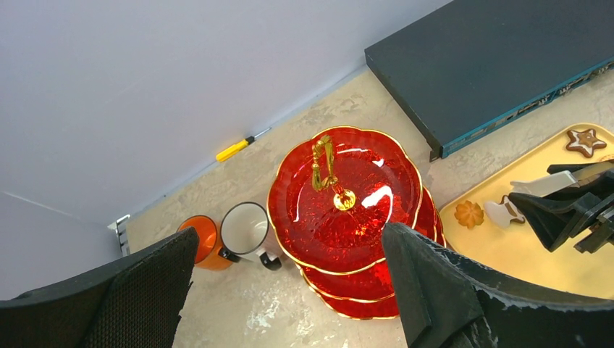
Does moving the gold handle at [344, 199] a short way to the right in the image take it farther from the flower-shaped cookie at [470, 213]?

no

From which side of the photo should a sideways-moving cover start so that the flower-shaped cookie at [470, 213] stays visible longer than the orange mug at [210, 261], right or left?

left

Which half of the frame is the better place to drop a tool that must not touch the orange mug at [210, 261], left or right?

right

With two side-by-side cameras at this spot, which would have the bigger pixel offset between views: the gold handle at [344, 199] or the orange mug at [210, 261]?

the gold handle

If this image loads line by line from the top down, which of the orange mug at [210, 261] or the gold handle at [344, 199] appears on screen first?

the gold handle

